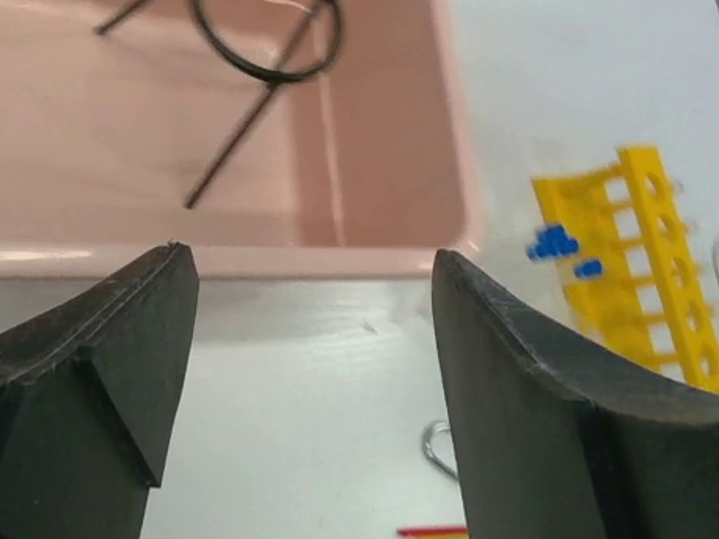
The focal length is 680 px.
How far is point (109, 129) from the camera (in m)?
0.40
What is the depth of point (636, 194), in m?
0.50
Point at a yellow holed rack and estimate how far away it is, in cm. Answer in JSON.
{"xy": [575, 201], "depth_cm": 57.4}
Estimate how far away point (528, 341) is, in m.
0.09
